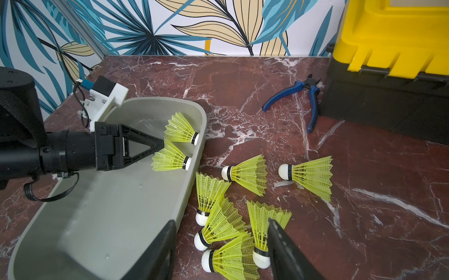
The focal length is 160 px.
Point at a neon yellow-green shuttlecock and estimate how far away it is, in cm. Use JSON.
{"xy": [180, 132], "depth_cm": 33.0}
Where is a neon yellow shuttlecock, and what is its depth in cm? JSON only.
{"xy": [261, 212], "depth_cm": 21.7}
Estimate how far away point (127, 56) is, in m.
0.637
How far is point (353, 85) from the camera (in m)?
0.246
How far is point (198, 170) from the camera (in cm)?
32.6
